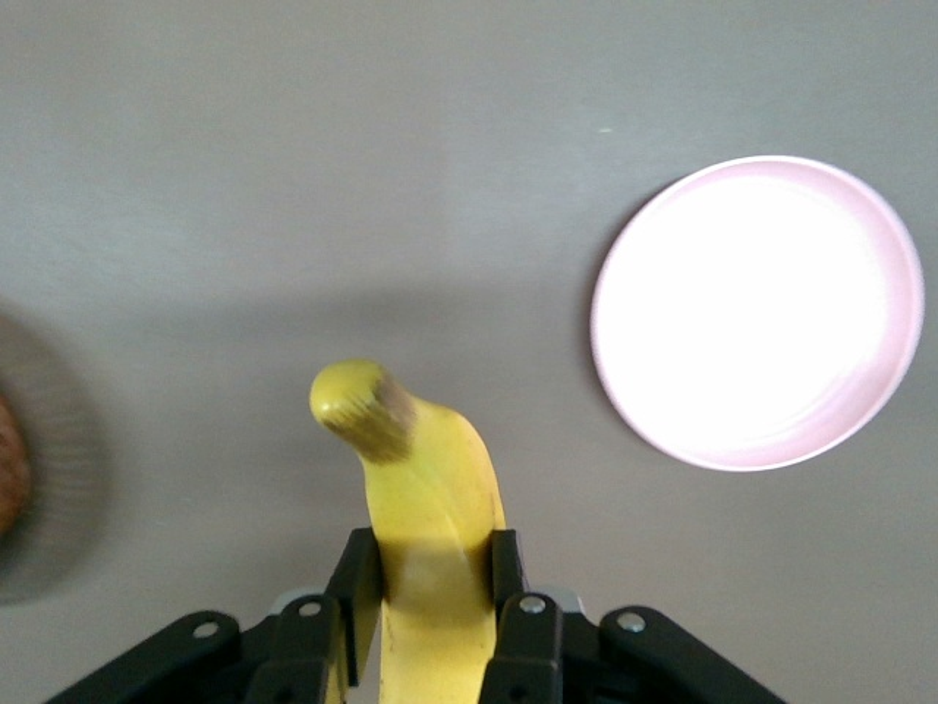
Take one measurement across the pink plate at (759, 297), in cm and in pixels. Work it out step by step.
Actual size ≈ 19.7 cm
Edge pixels: (757, 157), (757, 468)
Apparent size = 468 - 157 = 311 px
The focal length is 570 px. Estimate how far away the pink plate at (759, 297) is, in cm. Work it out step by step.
Distance from the camera = focal length × actual size / apparent size = 570 × 19.7 / 311 = 36.1 cm
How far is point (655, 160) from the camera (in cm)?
35.9
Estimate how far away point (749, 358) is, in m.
0.371
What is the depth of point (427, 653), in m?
0.154
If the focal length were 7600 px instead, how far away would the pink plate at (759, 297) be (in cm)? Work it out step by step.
Distance from the camera = focal length × actual size / apparent size = 7600 × 19.7 / 311 = 481.4 cm
